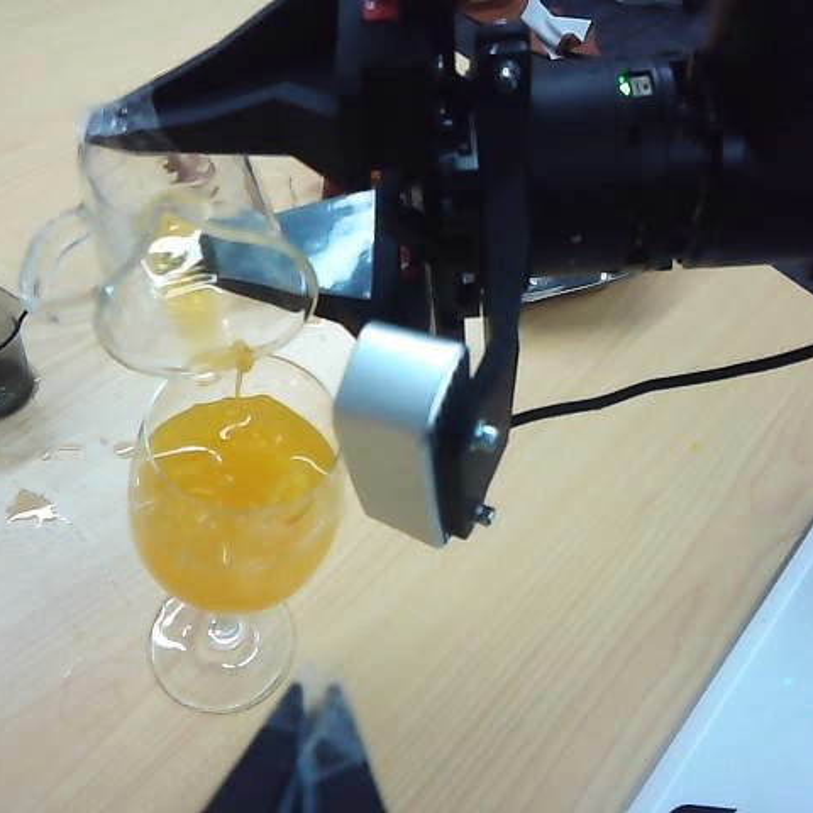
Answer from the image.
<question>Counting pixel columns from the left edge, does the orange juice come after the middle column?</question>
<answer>no</answer>
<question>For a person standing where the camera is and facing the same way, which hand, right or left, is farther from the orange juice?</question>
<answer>right</answer>
